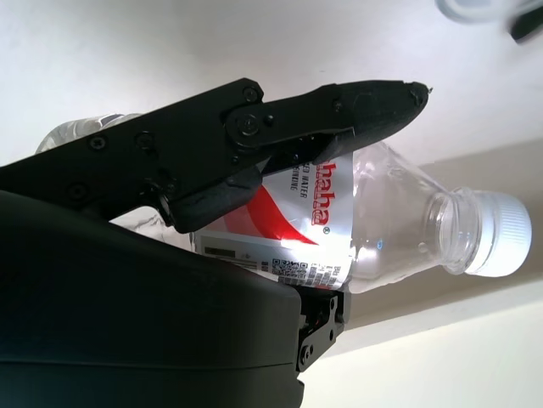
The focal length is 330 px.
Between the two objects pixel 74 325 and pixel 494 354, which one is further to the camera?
pixel 494 354

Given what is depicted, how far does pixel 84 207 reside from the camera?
0.215ft

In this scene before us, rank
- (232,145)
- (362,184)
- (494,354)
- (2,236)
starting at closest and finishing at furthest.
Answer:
(2,236)
(232,145)
(362,184)
(494,354)

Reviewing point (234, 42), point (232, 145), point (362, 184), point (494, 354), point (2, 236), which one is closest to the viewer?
point (2, 236)

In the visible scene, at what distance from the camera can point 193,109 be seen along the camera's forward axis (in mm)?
75

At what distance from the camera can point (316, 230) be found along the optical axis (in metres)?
0.101

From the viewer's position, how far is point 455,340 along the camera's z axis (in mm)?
614

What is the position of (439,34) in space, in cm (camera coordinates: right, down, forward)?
(13.0, -13.8, 26.7)

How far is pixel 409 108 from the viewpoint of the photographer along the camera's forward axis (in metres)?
0.095

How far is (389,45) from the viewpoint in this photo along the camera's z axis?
0.870ft

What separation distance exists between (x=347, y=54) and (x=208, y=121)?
8.79 inches

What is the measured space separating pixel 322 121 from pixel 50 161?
0.196 ft

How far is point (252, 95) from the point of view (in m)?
0.081

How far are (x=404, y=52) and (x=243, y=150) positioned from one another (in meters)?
0.256

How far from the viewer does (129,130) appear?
0.070 m

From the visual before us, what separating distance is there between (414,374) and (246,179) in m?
0.681

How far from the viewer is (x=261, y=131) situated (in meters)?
0.078

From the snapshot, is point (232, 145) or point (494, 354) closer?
point (232, 145)

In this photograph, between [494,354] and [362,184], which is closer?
[362,184]

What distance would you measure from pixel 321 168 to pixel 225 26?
6.33 inches

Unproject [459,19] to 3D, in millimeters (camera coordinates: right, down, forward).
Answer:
(144, -147, 262)

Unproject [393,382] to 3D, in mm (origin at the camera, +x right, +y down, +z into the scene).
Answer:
(216, 333, 623)

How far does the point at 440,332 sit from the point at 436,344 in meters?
0.024
